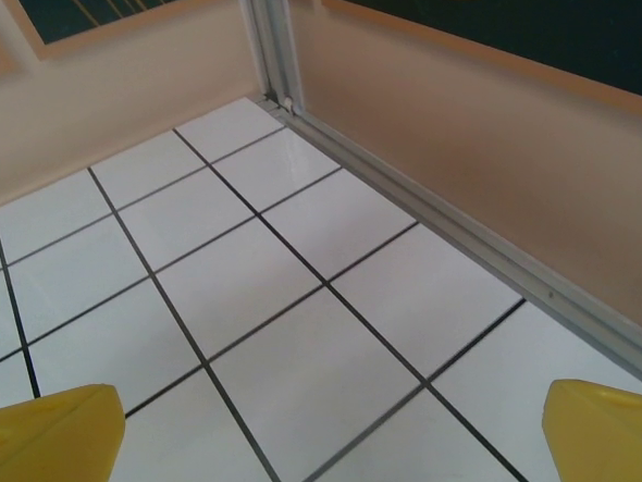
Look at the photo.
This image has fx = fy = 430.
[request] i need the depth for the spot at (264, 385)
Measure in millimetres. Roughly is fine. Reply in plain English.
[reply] Roughly 265 mm.
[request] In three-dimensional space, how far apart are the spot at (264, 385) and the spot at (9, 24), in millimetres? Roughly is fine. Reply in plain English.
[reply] 397 mm or so.
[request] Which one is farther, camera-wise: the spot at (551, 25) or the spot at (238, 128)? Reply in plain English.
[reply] The spot at (238, 128) is the more distant one.
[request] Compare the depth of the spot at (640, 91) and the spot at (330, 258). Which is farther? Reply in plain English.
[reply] The spot at (330, 258) is further away.
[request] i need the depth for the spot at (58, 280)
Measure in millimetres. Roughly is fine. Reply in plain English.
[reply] Approximately 350 mm.
